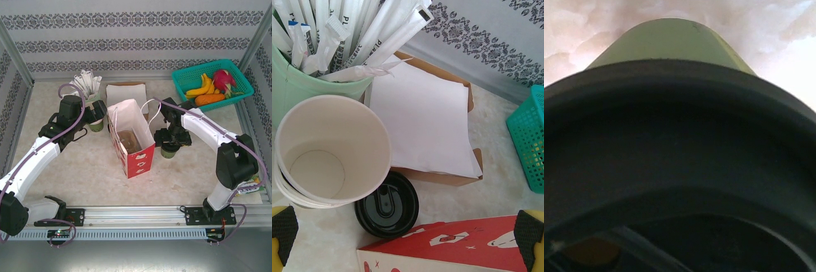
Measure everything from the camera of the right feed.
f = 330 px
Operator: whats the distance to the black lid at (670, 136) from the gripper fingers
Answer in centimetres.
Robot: ~4.6 centimetres.
